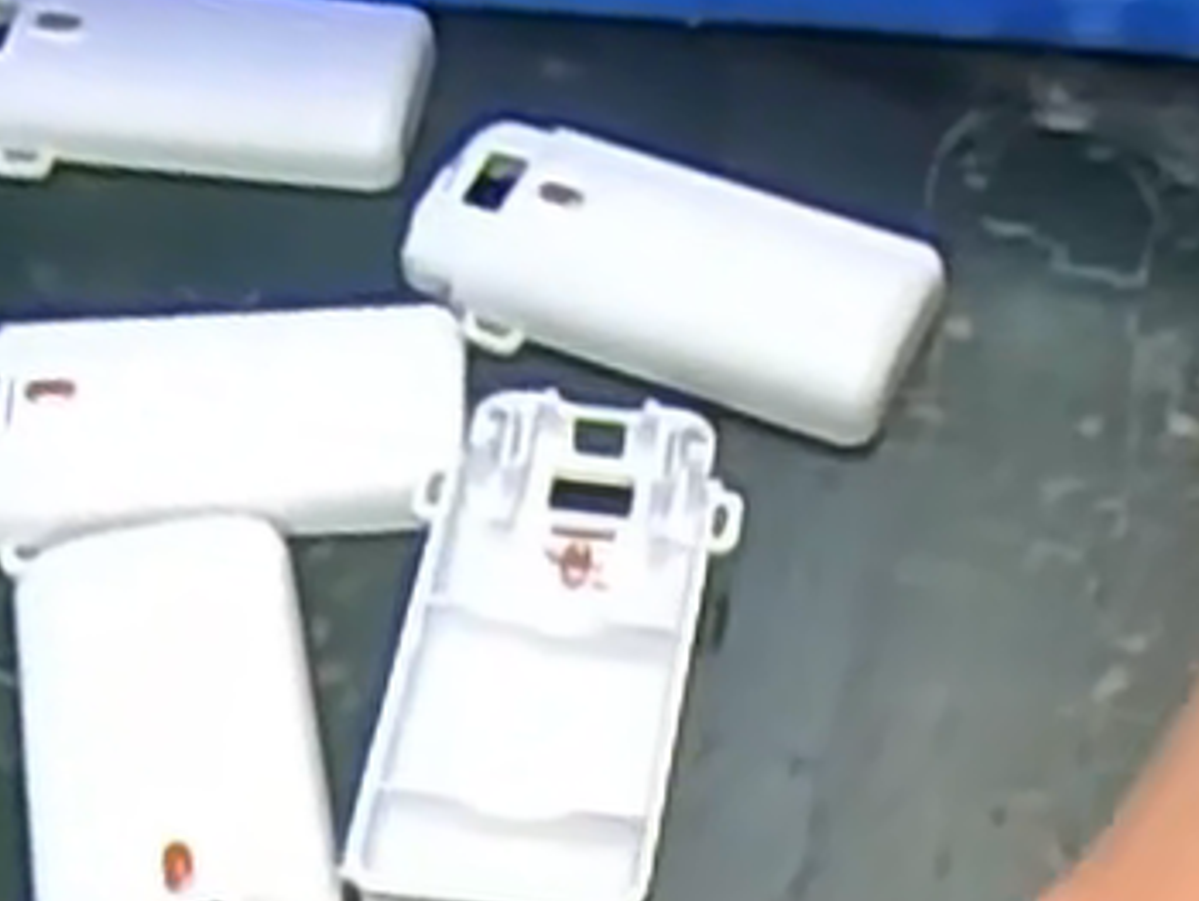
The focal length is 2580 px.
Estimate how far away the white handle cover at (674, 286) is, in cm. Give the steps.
Edges: (416, 201), (914, 355)
Real size ~ 9.1 cm
Apparent size = sqrt((914 - 416)**2 + (355 - 201)**2) = 521 px
Distance = focal length * real size / apparent size = 2580 * 9.1 / 521 = 45.1 cm
